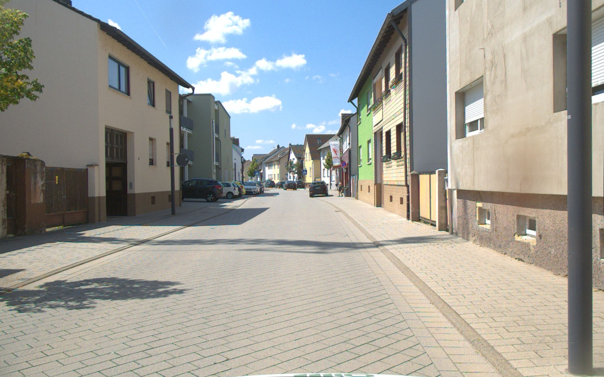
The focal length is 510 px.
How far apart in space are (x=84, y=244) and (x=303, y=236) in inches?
217

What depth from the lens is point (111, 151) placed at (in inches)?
842

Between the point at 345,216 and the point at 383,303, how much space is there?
1567 cm

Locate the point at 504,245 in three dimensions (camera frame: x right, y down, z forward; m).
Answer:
(3.78, 1.11, 9.75)

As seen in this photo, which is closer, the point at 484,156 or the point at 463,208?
the point at 484,156

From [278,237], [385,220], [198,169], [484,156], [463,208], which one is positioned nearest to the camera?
[484,156]

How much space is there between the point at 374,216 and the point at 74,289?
1460 centimetres

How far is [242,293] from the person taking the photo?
6.73 m

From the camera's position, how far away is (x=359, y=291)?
6.87 meters

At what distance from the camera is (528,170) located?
8.17 metres

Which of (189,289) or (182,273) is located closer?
(189,289)

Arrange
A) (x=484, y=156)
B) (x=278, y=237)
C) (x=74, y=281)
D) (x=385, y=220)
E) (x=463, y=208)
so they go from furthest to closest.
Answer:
(x=385, y=220) → (x=278, y=237) → (x=463, y=208) → (x=484, y=156) → (x=74, y=281)

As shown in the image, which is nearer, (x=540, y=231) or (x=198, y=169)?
(x=540, y=231)

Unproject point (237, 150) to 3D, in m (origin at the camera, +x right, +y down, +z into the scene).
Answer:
(-10.98, -5.17, 79.87)

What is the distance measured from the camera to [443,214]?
14.6m

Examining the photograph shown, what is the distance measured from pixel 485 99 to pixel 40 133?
1661 centimetres

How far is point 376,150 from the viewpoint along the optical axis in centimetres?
2809

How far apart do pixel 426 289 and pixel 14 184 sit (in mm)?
12623

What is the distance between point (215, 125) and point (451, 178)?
45.5 meters

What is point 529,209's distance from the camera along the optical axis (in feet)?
28.2

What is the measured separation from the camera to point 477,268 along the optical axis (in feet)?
27.1

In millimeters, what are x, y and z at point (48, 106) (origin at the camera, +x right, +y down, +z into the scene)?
(-9711, -2847, 19111)

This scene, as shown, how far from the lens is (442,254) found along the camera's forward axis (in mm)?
9850
